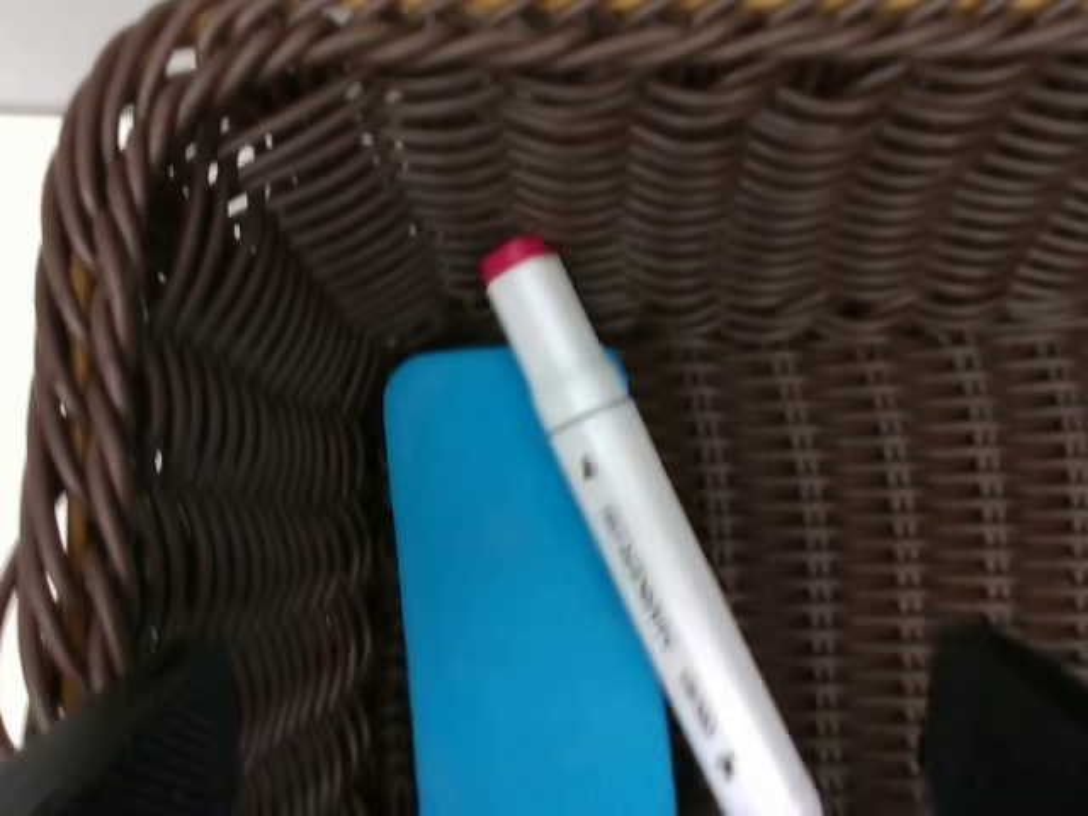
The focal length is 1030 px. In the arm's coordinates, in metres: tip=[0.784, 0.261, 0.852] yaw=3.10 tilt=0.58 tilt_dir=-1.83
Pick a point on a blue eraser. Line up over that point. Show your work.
Blue eraser: pixel (493, 629)
Where the gripper would land: (493, 621)
Error right in the image ≈ 0.000 m
Error up in the image ≈ -0.002 m
Image right, in the arm's axes = (cos(yaw), sin(yaw)) = (cos(3.10), sin(3.10)) = (-0.999, 0.042)
Image up, in the arm's axes = (-sin(yaw), cos(yaw)) = (-0.042, -0.999)
Move = error right × image right + error up × image up = 0.000 × (-0.999, 0.042) + (-0.002) × (-0.042, -0.999) = (0.000, 0.002) m
Goal = tip + move = (0.784, 0.261) + (0.000, 0.002) = (0.784, 0.263) m
Distance to move = √(0.000² + 0.002²) = 0.002 m
Lined up before moving (within 0.02 m)? 0.002 < 0.02, so yes
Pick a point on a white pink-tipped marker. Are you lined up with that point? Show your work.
White pink-tipped marker: pixel (631, 529)
Where the gripper would land: (493, 621)
Error right in the image ≈ 0.029 m
Error up in the image ≈ 0.021 m
Image right, in the arm's axes = (cos(yaw), sin(yaw)) = (cos(3.10), sin(3.10)) = (-0.999, 0.042)
Image up, in the arm's axes = (-sin(yaw), cos(yaw)) = (-0.042, -0.999)
Move = error right × image right + error up × image up = 0.029 × (-0.999, 0.042) + 0.021 × (-0.042, -0.999) = (-0.030, -0.020) m
Goal = tip + move = (0.784, 0.261) + (-0.030, -0.020) = (0.754, 0.241) m
Distance to move = √((-0.030)² + (-0.020)²) = 0.036 m
Lined up (within 0.02 m)? 0.036 ≥ 0.02, so no
